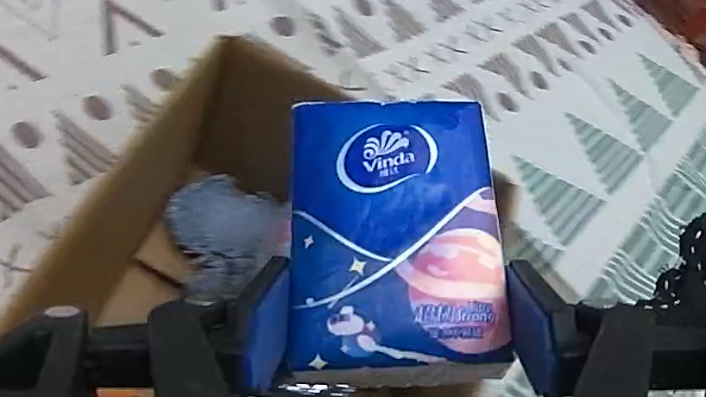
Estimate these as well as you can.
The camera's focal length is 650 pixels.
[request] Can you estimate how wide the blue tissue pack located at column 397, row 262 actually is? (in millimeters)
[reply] Maybe 47 millimeters.
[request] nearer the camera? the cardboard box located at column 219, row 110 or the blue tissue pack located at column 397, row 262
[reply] The blue tissue pack.
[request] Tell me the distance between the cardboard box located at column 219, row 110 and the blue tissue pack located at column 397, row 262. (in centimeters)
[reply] Roughly 19.6 centimeters.
